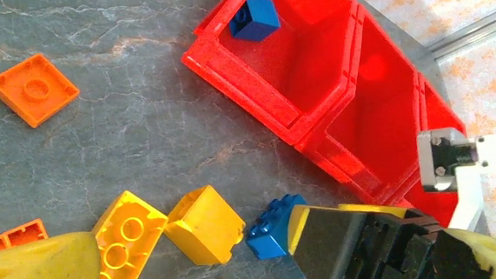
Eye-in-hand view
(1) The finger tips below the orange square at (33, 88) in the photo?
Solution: Yes.
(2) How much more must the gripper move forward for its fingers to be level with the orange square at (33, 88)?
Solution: 4.4 inches.
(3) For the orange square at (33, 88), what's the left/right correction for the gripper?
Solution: 5.3 inches left.
